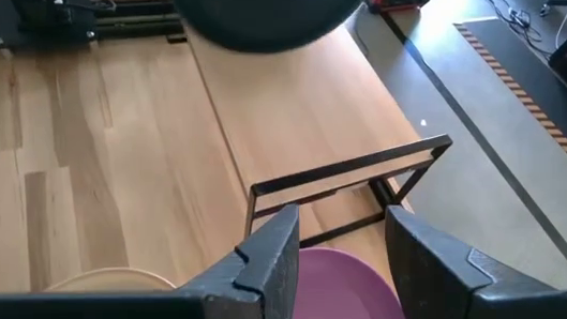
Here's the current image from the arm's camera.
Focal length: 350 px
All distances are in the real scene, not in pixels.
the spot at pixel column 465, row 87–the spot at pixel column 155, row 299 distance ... 229.6 cm
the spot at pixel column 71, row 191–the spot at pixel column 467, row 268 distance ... 46.0 cm
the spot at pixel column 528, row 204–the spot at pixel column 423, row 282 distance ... 189.7 cm
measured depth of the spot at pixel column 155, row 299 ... 3.6 cm
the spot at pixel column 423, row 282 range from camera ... 7.6 cm
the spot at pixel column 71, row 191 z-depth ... 42.7 cm
